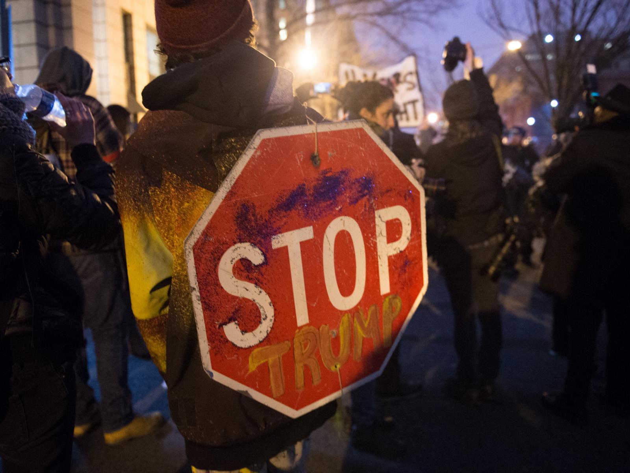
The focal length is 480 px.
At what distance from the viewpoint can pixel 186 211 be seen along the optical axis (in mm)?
1236

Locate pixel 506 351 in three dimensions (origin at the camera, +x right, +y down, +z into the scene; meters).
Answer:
(1.73, 1.04, 4.31)

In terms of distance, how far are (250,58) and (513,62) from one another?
44.7 meters

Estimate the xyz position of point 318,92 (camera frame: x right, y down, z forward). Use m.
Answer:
(0.05, -1.84, 6.14)

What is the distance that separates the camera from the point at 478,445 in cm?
293

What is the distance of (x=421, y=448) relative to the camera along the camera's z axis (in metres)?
2.91

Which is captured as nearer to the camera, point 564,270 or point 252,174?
point 252,174

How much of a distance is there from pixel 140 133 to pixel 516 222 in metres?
4.16

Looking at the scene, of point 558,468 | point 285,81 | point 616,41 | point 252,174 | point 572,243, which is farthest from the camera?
point 616,41

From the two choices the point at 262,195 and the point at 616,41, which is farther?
the point at 616,41

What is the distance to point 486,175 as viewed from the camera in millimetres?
3287

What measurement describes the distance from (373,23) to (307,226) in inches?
520

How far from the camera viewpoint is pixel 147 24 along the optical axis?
10667mm

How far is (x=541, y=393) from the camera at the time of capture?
11.6ft

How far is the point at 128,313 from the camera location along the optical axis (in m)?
3.25

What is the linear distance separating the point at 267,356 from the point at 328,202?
1.30ft

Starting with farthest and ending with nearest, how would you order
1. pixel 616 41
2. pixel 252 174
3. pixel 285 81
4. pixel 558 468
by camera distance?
pixel 616 41 → pixel 558 468 → pixel 285 81 → pixel 252 174

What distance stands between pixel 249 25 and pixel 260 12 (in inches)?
747

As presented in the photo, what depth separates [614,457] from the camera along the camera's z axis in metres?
2.78

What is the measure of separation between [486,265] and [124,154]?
106 inches

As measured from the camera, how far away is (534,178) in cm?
653

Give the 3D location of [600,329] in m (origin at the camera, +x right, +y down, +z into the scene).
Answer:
(2.82, 0.92, 4.69)

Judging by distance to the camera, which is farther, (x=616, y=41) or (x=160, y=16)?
(x=616, y=41)
